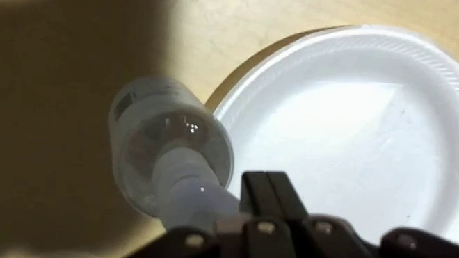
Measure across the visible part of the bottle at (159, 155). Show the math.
Real span ≈ 5.6 cm
Edge pixels: (111, 162), (232, 147)
Apparent span = √((232 - 111)² + (162 - 147)²) = 122 px
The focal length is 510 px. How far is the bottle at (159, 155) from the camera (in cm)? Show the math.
Distance from the camera = focal length · real span / apparent span = 510 · 5.6 / 122 = 23.4 cm
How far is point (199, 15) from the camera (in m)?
0.314
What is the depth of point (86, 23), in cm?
30.5
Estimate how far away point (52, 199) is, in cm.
33.4
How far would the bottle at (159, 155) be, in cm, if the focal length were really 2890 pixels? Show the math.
Distance from the camera = focal length · real span / apparent span = 2890 · 5.6 / 122 = 132.7 cm
